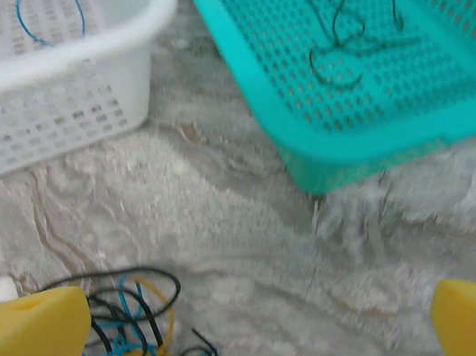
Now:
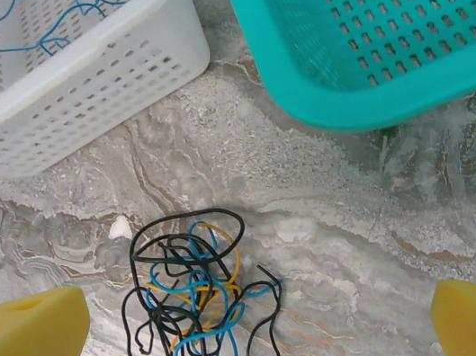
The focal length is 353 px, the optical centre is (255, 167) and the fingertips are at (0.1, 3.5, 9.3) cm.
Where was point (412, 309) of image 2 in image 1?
out of view
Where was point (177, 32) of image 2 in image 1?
[133, 75]
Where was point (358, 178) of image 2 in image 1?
[293, 239]
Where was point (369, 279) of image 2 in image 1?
[309, 340]
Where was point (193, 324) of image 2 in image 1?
out of view
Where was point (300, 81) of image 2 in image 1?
[284, 110]
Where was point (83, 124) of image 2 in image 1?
out of view
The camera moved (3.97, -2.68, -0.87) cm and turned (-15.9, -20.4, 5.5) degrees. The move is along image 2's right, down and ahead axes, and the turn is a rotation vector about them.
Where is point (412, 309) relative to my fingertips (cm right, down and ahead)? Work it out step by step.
Match in image 1: out of view, so can't triangulate
Depth: about 17.9 cm
Right of the camera = (x - centre x) * depth / focal length = (412 - 255) * 17.9 / 353 = 8.0 cm
Down from the camera = (y - centre y) * depth / focal length = (309 - 167) * 17.9 / 353 = 7.2 cm
From the fingertips = (right, down, depth) - fingertips = (8.0, 7.2, 17.9) - (0.1, 3.5, 9.3) = (7.9, 3.7, 8.6) cm
Between the fingers? no
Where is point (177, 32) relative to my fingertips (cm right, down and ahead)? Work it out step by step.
Match in image 1: (133, 75)
Lens distortion: small
With the camera's turn undone = (133, 75) rotated by (15.9, 20.4, -5.5) degrees = (244, -24)
Shift in x = 244 - 177 = 67 px
Pixels from centre = 244 - 255 = -11 px
Depth = (focal length * move right - pixels from centre * move ahead) / shift = (353 * 3.97 - (-11) * (-0.87)) / 67 = (1401.41 - 9.57) / 67 = 1391.84 / 67 = 20.8 cm
Right of the camera = (x - centre x) * depth / focal length = (177 - 255) * 20.8 / 353 = -4.6 cm
Down from the camera = (y - centre y) * depth / focal length = (32 - 167) * 20.8 / 353 = -8.0 cm
From the fingertips = (right, down, depth) - fingertips = (-4.6, -8.0, 20.8) - (0.1, 3.5, 9.3) = (-4.7, -11.5, 11.5) cm
Between the fingers? no
